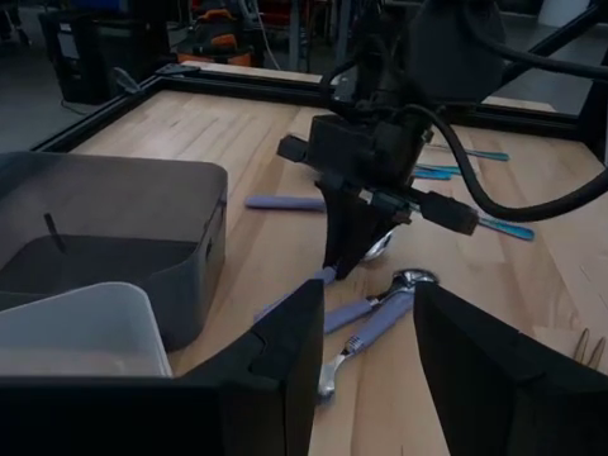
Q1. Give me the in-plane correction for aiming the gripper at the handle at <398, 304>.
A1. right 0.040 metres, then down 0.117 metres

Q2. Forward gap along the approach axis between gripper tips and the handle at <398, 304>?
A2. 0.203 metres

